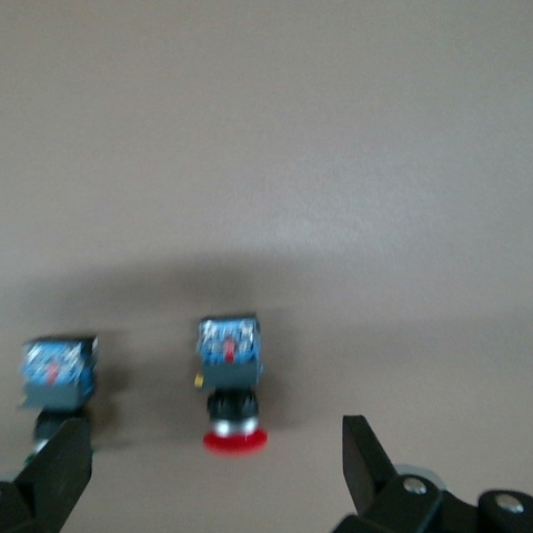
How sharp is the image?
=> Slightly soft and grainy.
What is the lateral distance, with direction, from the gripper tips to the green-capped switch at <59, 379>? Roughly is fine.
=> Left by 10 cm.
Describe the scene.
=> Two push-button switches with blue and dark grey bodies lie on a plain, light greyish surface. One has a red cap, and the other is partly hidden behind a black gripper finger at the lower left. Another black gripper finger with silver screws is at the lower right.
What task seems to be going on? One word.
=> Grasping
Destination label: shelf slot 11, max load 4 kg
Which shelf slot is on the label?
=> The label says shelf slot 11.
